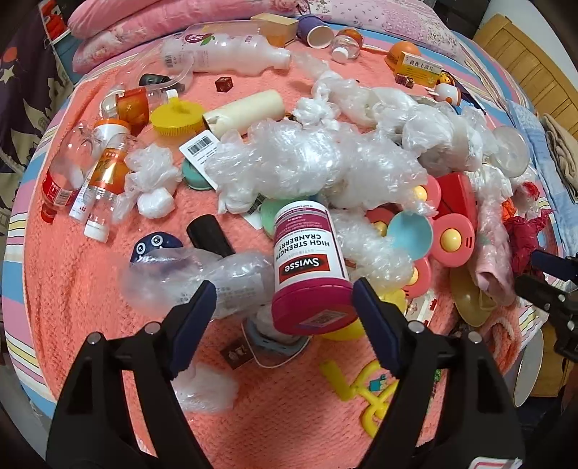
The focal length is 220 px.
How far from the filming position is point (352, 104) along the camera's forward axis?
254 millimetres

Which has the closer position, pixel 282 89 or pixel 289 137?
pixel 289 137

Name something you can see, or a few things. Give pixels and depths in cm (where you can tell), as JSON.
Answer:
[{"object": "orange blanket", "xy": [90, 288]}, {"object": "Swisse cranberry bottle", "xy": [310, 252], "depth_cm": 13.7}]

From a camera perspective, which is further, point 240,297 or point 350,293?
point 240,297

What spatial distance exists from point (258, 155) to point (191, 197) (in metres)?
0.109

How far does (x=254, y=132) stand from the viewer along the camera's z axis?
0.155 metres

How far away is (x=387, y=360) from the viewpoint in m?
0.065

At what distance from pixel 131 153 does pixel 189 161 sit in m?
0.069

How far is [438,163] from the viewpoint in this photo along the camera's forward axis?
194mm

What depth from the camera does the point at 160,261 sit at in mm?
126

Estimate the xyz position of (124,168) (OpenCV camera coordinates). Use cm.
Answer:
(-17.2, -6.4, 18.5)

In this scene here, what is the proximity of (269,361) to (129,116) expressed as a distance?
34.6 centimetres

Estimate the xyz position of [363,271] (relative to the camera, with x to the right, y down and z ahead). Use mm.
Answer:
(61, 34, 166)

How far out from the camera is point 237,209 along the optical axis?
20.8cm

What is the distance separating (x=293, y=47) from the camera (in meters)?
0.366

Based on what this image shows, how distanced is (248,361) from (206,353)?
0.128 ft

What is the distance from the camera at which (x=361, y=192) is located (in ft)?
0.552

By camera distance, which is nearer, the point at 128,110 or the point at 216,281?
the point at 216,281
